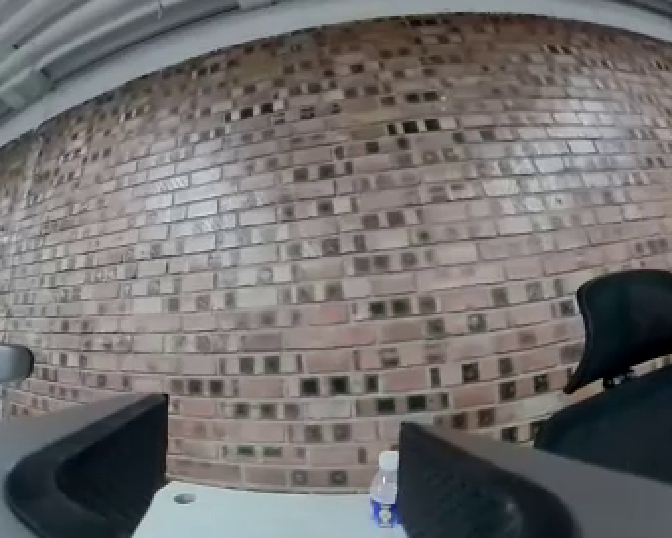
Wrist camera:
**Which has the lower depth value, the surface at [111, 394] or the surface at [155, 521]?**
surface at [155, 521]

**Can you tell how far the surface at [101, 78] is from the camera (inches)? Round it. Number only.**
41

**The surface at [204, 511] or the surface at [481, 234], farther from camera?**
surface at [481, 234]

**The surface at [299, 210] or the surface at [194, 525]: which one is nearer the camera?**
surface at [194, 525]

